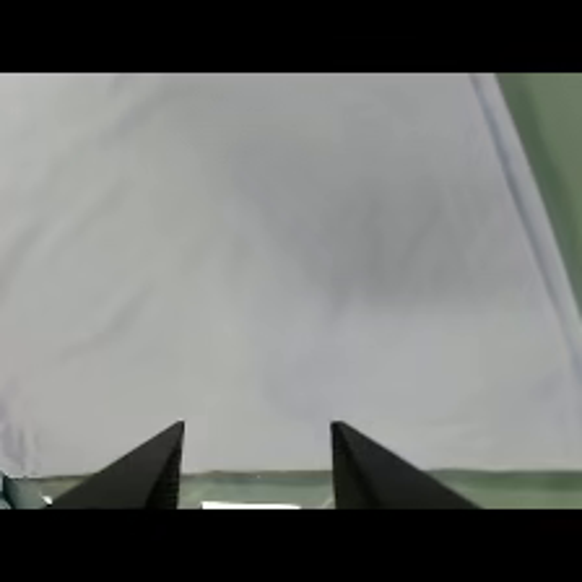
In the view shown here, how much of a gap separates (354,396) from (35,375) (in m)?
0.24

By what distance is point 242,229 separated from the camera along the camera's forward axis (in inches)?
9.95

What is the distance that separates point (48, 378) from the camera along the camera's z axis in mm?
386

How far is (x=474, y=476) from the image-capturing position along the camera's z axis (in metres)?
0.23

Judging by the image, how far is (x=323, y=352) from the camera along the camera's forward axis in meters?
0.25

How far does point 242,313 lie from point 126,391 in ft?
0.35

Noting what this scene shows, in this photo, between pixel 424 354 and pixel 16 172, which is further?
pixel 16 172

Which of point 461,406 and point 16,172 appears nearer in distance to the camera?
point 461,406

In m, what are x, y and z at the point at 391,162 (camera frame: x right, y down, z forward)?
(0.048, -0.056, 0.205)

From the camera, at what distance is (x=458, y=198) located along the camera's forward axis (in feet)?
0.64

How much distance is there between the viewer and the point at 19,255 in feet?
1.18

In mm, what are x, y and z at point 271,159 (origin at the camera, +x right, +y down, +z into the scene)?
(7, -64, 233)

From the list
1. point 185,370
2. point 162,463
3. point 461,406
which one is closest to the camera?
point 162,463

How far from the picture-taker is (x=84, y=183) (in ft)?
1.00

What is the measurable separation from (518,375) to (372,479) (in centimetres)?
8.2

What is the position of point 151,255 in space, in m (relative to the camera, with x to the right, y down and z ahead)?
(-0.049, -0.033, 0.290)

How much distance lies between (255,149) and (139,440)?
0.623 feet

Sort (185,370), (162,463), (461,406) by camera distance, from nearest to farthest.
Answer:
1. (162,463)
2. (461,406)
3. (185,370)

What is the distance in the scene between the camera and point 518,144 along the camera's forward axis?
18.0 cm

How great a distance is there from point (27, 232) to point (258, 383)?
173 millimetres

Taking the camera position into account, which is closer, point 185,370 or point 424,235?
point 424,235

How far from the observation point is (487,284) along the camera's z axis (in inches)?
7.87

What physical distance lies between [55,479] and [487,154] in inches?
14.04
